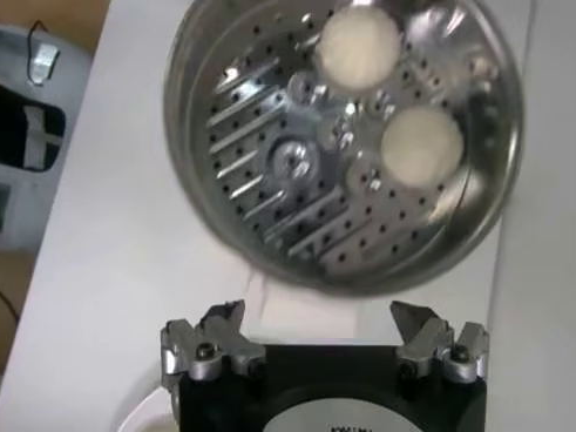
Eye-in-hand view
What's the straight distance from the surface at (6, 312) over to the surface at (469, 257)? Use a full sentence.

Between the surface at (6, 312) and the surface at (469, 257), the distance is 50.8 inches.

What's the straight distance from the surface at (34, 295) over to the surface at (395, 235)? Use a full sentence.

Between the surface at (34, 295) and the surface at (395, 235), the distance is 17.1 inches.

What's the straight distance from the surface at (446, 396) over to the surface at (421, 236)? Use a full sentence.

Between the surface at (446, 396) and the surface at (421, 236), the distance is 9.9 inches.

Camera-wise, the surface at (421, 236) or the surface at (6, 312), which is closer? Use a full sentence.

Checking the surface at (421, 236) against the surface at (6, 312), the one with less depth is the surface at (421, 236).

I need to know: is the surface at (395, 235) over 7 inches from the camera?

yes

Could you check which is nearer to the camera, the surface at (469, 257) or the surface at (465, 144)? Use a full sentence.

Of the surface at (469, 257) and the surface at (465, 144), the camera is closer to the surface at (465, 144).

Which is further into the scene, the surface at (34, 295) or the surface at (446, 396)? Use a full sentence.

Of the pair the surface at (34, 295) and the surface at (446, 396), the one farther out is the surface at (34, 295).

